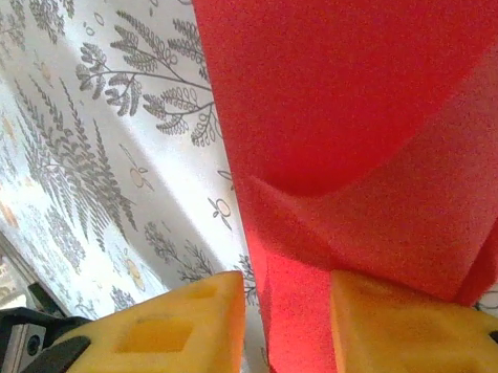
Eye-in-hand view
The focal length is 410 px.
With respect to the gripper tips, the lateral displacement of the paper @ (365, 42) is 1.2 centimetres right.
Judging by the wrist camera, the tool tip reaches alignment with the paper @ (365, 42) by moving up.
